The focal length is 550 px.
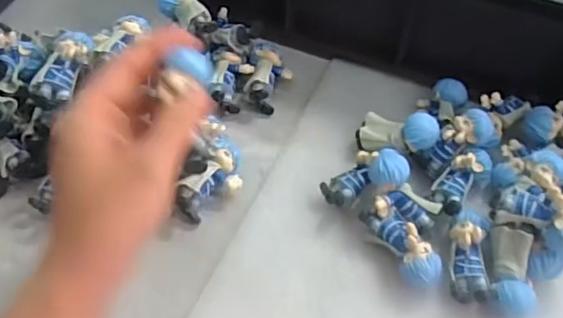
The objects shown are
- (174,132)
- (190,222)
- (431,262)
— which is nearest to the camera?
(174,132)

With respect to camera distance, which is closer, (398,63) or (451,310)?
(451,310)

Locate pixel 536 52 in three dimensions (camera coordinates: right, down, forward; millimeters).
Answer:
(196, -82, 416)

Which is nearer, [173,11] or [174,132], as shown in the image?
[174,132]

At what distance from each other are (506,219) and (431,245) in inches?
2.04

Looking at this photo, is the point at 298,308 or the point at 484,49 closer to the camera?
the point at 298,308

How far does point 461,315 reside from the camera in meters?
0.362

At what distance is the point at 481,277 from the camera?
35.5cm

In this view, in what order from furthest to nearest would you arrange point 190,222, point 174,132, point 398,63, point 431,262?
point 398,63
point 190,222
point 431,262
point 174,132

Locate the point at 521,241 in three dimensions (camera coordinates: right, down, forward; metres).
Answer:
(0.155, 0.053, 0.354)

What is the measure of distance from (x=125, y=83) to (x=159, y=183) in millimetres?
57

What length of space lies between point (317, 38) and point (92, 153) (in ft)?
0.912

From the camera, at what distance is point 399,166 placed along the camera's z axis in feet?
1.224

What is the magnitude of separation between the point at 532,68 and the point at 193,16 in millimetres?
264

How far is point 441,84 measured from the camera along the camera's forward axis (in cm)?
44.7

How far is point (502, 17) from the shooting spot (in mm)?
416

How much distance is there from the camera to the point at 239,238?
0.390 metres

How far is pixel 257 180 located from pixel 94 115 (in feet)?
0.591

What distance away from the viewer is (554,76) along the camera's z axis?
1.365 ft

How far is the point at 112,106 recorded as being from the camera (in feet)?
0.888

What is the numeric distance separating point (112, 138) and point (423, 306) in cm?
22.5

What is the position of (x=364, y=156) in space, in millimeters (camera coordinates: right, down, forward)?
(59, -2, 393)

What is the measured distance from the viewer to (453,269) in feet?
1.189
